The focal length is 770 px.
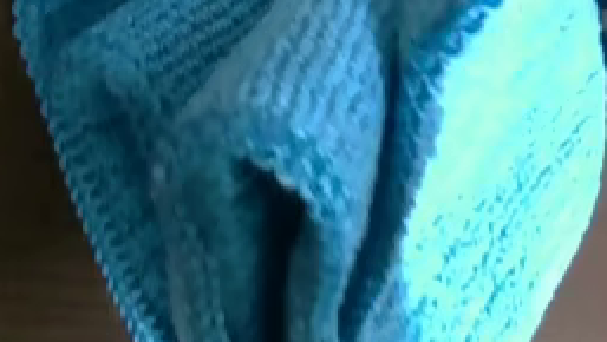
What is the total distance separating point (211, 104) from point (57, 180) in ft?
0.149

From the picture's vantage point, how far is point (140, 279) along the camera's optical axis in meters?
0.100

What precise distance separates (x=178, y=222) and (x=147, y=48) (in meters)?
0.024

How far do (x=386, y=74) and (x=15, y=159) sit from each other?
0.188 feet

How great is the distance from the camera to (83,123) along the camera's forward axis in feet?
0.327

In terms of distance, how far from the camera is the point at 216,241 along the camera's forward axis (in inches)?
3.37

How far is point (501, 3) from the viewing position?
0.291ft

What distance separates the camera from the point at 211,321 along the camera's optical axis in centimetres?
9.1

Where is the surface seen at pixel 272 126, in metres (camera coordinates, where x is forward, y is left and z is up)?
(0.079, 0.003, 0.004)

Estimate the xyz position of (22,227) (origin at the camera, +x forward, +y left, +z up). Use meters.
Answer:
(0.112, 0.042, -0.008)

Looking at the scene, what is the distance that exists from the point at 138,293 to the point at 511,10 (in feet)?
0.187

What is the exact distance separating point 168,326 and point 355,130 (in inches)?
1.43

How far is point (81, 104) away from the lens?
99 millimetres

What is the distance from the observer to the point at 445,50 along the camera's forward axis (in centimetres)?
8.6

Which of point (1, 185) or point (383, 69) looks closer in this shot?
point (383, 69)

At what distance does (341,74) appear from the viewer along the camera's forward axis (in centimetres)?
8.5

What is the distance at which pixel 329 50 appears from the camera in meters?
0.085

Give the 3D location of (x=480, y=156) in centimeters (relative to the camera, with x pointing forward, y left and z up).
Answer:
(10.0, -2.2, 0.1)
